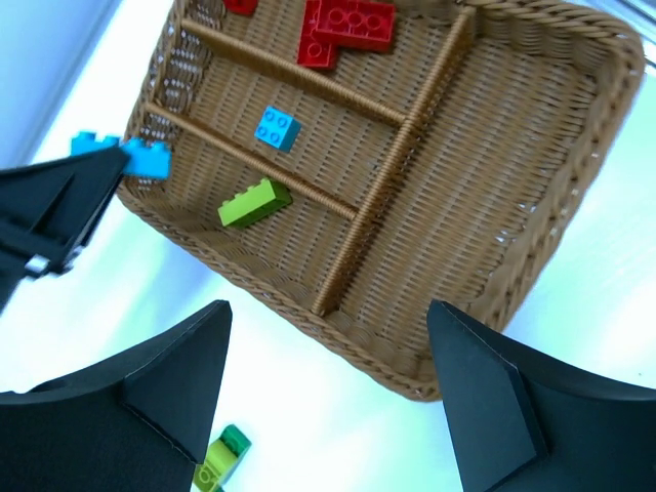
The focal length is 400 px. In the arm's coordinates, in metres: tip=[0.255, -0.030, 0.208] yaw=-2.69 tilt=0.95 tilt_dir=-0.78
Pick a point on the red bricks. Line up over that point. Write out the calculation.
Red bricks: at (349, 26)
Spot straight below the gripper: (437, 278)
Offset right in the image ≈ -0.065 m
Offset up in the image ≈ 0.218 m
Image right, in the arm's axes = (cos(yaw), sin(yaw)) = (cos(-2.69), sin(-2.69)) = (-0.900, -0.436)
Image up, in the arm's axes = (-sin(yaw), cos(yaw)) = (0.436, -0.900)
Move = offset right * image right + offset up * image up = -0.065 * (-0.900, -0.436) + 0.218 * (0.436, -0.900) = (0.154, -0.168) m
Goal = tip + move = (0.255, -0.030) + (0.154, -0.168) = (0.409, -0.198) m
Length of the move = sqrt(0.154^2 + (-0.168)^2) = 0.228 m
Lined up to begin with (within 0.02 m)? 0.228 >= 0.02, so no
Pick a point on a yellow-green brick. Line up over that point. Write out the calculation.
Yellow-green brick: at (253, 202)
Spot straight below the gripper: (437, 278)
Offset right in the image ≈ -0.160 m
Offset up in the image ≈ 0.071 m
Image right, in the arm's axes = (cos(yaw), sin(yaw)) = (cos(-2.69), sin(-2.69)) = (-0.900, -0.436)
Image up, in the arm's axes = (-sin(yaw), cos(yaw)) = (0.436, -0.900)
Move = offset right * image right + offset up * image up = -0.160 * (-0.900, -0.436) + 0.071 * (0.436, -0.900) = (0.175, 0.006) m
Goal = tip + move = (0.255, -0.030) + (0.175, 0.006) = (0.430, -0.024) m
Length of the move = sqrt(0.175^2 + 0.006^2) = 0.175 m
Lined up to begin with (within 0.02 m)? 0.175 >= 0.02, so no
